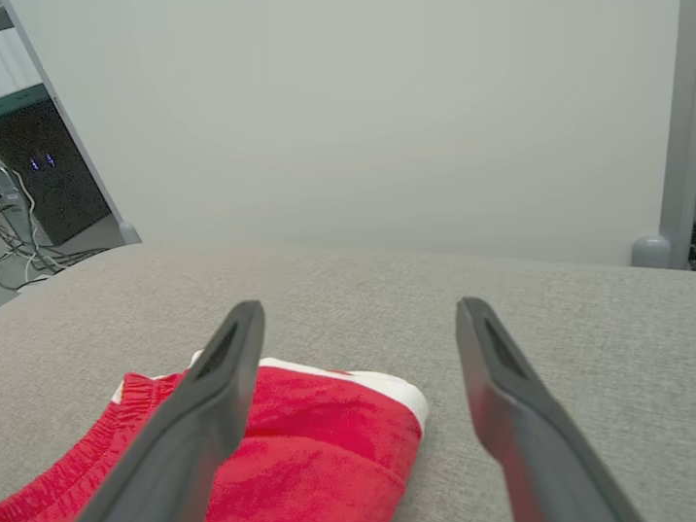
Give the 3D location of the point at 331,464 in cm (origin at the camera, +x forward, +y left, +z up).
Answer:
(17.2, 0.6, -7.3)

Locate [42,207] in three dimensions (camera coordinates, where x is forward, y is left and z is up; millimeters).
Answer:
(1618, 1032, 180)

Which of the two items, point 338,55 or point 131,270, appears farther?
point 338,55

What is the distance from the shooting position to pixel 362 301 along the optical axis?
0.328 m

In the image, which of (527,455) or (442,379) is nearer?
(527,455)

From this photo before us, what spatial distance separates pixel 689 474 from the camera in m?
0.172

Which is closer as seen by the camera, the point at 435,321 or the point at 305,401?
the point at 305,401

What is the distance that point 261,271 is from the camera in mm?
410

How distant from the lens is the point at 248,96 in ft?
2.283

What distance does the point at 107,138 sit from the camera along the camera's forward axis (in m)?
0.895

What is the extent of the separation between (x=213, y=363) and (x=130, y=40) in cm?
80.8

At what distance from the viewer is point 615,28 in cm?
45.3

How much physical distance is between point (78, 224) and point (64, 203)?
0.085 meters

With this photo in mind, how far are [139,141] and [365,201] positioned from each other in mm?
445

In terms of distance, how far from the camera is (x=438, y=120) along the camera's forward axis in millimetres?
582

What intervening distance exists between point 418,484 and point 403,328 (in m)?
0.107

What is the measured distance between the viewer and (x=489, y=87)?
53.5 cm

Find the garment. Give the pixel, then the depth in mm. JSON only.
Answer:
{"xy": [304, 476], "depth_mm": 168}
